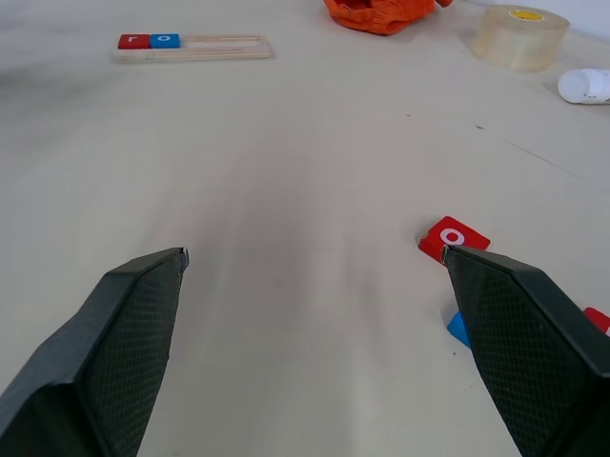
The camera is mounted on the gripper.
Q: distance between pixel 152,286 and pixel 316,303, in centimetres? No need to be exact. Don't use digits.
thirteen centimetres
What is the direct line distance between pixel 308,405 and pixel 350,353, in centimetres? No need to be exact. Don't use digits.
three centimetres
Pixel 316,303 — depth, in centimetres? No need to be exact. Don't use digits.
twenty centimetres
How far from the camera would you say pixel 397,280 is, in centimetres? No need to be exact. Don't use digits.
twenty-one centimetres
